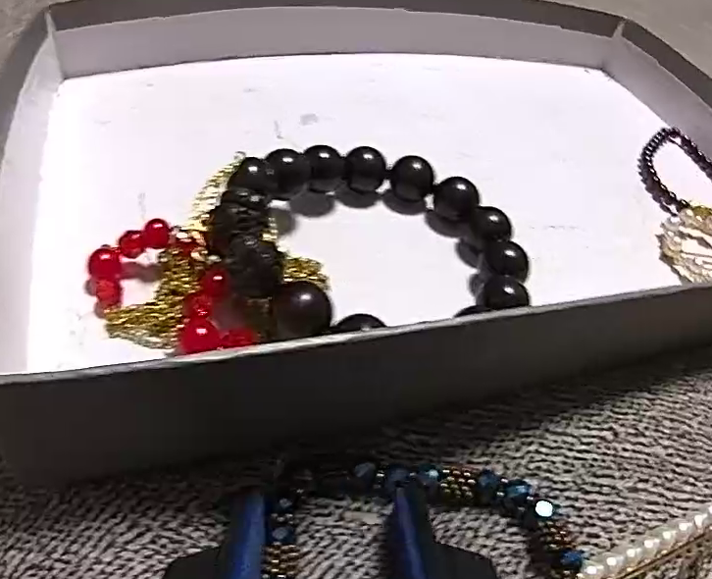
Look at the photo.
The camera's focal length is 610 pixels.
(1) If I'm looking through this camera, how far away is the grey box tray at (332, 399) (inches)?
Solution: Approximately 4.3 in.
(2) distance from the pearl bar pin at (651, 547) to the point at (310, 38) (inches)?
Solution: Somewhere around 9.1 in.
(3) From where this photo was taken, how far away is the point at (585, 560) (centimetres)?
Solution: Maybe 10.8 cm.
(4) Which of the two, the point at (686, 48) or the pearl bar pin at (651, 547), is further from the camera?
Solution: The point at (686, 48) is further away.
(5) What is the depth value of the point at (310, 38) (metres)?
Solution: About 0.250 m from the camera.
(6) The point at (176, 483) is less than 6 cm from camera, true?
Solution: Nope.
